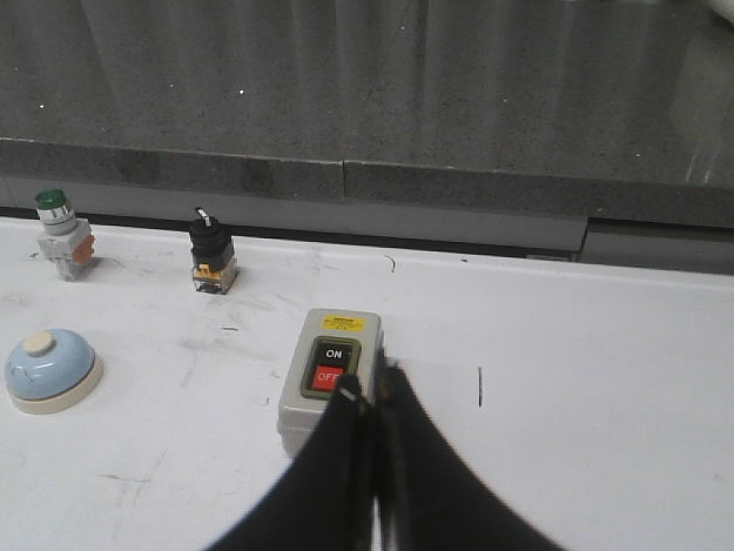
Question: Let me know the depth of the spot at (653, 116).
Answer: I'd say 0.589 meters.

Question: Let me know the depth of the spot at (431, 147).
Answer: I'd say 0.535 meters.

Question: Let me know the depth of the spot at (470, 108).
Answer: I'd say 0.609 meters.

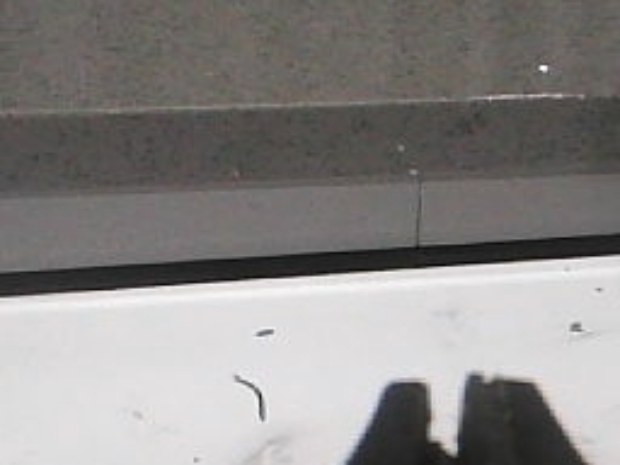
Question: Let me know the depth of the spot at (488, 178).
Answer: I'd say 0.578 meters.

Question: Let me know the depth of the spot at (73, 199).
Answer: I'd say 0.571 meters.

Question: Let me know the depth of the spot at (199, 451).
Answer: I'd say 0.490 meters.

